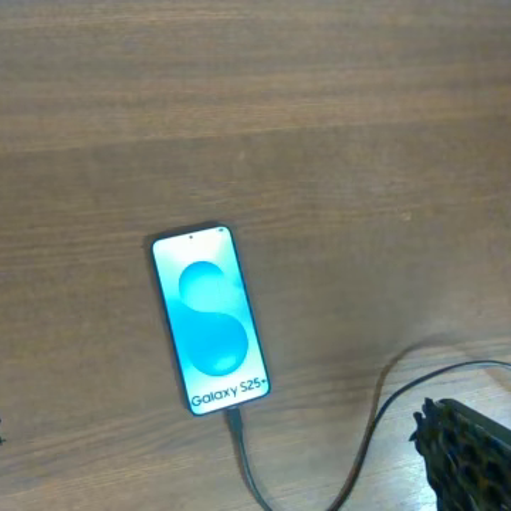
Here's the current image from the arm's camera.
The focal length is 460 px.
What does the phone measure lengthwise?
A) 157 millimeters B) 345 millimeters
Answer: A
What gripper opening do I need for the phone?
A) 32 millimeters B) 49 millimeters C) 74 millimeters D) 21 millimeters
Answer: C
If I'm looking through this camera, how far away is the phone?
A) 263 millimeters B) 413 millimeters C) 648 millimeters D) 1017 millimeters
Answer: B
